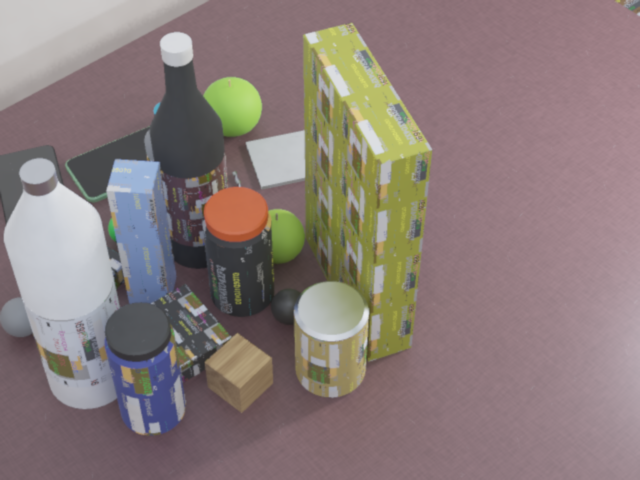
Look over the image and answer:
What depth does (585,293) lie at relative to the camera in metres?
1.317

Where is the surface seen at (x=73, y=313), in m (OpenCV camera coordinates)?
(-0.230, 0.069, 1.096)

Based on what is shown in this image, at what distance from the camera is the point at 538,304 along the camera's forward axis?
1307mm

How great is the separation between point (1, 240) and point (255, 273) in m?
0.330

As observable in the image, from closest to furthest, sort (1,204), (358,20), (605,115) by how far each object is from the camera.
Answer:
(1,204) < (605,115) < (358,20)

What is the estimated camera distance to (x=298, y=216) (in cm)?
139.1

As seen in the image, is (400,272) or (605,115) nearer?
(400,272)

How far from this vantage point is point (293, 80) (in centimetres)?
154.5

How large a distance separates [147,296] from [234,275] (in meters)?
0.119

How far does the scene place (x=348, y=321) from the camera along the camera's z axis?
1.156 m

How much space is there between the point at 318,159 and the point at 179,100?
0.155 metres

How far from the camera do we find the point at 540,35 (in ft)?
5.262

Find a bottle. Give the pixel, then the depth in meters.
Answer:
[64,284], 1.062 meters

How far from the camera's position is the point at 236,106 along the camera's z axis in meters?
1.427

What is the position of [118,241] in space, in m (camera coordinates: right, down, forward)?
(-0.210, 0.002, 1.223)

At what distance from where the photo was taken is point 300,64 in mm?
1565

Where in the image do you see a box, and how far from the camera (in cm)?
[364, 183], 108.3 cm

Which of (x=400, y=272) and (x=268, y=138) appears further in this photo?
(x=268, y=138)

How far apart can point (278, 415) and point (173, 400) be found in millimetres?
115
